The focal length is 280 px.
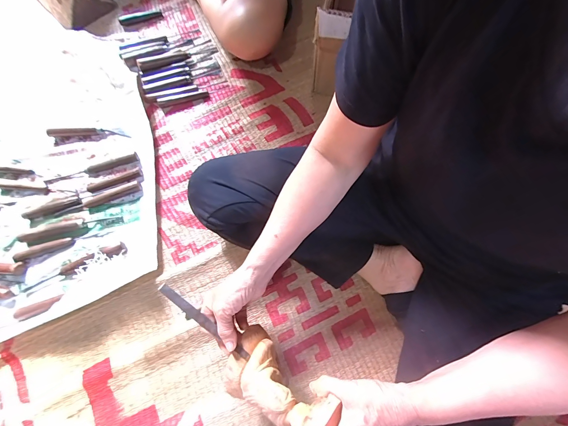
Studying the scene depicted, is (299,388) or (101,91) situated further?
(101,91)

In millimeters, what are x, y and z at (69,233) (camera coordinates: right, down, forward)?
(-400, 38, 516)

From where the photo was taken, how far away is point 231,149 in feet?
1.929

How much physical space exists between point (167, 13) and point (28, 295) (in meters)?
0.676

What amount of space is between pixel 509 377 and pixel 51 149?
814mm

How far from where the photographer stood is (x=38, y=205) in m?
0.528

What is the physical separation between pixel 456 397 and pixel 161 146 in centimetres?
62.5

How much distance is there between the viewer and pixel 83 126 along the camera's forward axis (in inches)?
22.77

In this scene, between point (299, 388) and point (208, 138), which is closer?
point (299, 388)

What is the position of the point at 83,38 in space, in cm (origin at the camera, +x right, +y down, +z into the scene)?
(-44.0, -38.1, 61.4)

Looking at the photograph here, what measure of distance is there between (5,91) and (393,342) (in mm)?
925

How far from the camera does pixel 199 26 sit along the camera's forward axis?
673 mm

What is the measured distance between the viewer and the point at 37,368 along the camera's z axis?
45.8 centimetres

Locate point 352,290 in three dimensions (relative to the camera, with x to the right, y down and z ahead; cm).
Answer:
(12.5, 14.2, 50.6)

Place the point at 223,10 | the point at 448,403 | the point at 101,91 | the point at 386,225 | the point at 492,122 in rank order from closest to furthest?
1. the point at 492,122
2. the point at 448,403
3. the point at 386,225
4. the point at 223,10
5. the point at 101,91

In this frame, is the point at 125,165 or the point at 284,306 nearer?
the point at 284,306

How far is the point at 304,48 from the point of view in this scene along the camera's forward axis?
65.8 cm

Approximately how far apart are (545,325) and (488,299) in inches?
2.88

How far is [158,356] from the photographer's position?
465 mm

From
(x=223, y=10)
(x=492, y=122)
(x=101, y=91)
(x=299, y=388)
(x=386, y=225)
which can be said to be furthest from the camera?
(x=101, y=91)

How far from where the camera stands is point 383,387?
1.005 feet

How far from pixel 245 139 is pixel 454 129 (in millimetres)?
448

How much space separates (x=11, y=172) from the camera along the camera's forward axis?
545 mm
